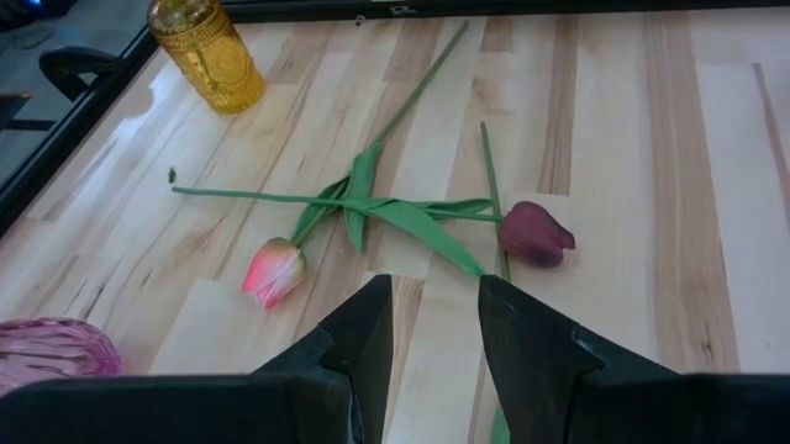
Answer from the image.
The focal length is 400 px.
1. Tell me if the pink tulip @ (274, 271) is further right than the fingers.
no
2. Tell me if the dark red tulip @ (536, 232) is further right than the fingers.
yes
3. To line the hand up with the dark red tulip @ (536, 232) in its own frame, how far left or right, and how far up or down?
Aligning the claw with the dark red tulip @ (536, 232) in the gripper's own frame takes 7.3 cm right and 3.1 cm down.
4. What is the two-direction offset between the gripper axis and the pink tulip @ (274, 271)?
The sideways and vertical offset from the gripper's axis to the pink tulip @ (274, 271) is 9.3 cm left and 6.3 cm down.
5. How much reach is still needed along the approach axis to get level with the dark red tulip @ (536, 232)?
Ignoring sideways offset, the dark red tulip @ (536, 232) is ahead of the fingertips along the approach axis by 13.1 cm.
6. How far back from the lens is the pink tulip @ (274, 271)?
From the look of it, the pink tulip @ (274, 271) is 26.3 cm from the camera.
